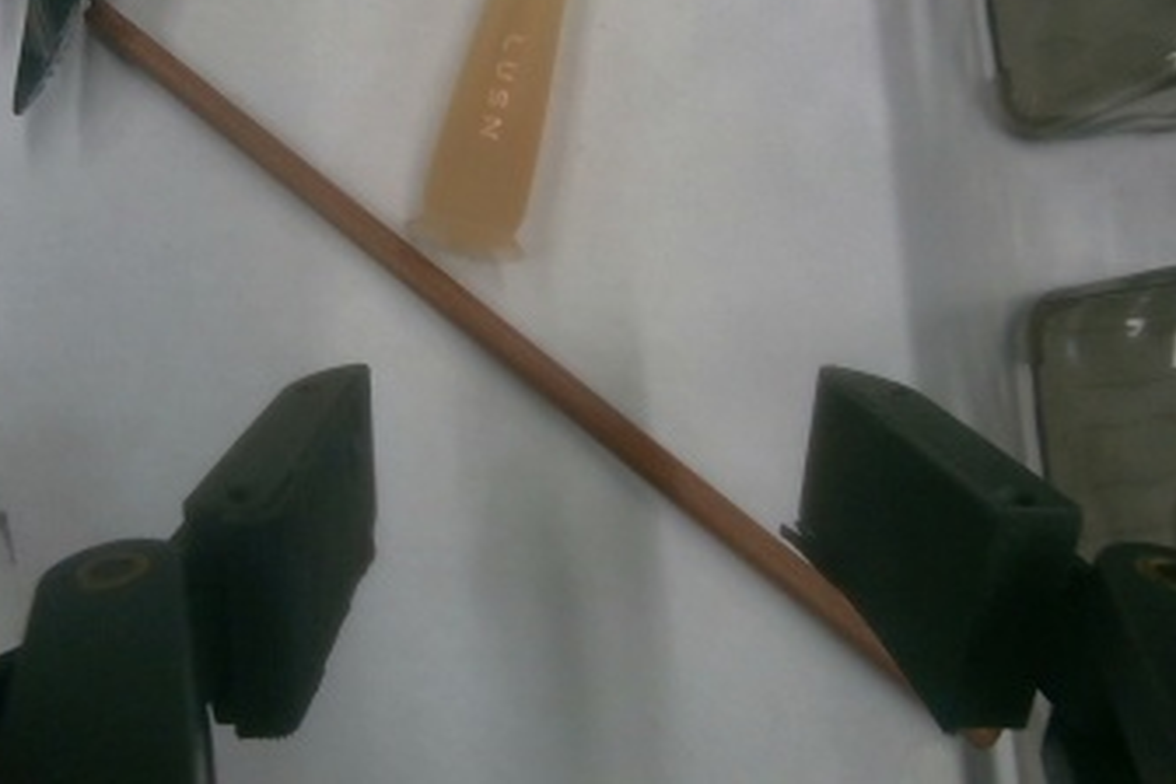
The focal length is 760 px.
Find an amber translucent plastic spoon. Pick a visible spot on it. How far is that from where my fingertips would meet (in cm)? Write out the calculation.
Where the fingertips would meet: pixel (580, 408), depth ≈ 11.2 cm
Amber translucent plastic spoon: pixel (481, 166), depth ≈ 12.9 cm
Ahead = object depth - fingertip depth = 12.9 - 11.2 = 1.7 cm
Right of the fingertips ≈ -1.5 cm
Down from the fingertips ≈ -4.0 cm
Straight-line distance = √(ahead² + right² + down²) = √(1.7² + (-1.5)² + (-4.0)²) = 4.6 cm
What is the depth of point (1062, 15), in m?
0.137
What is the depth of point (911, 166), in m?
0.155
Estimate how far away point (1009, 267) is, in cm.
15.6
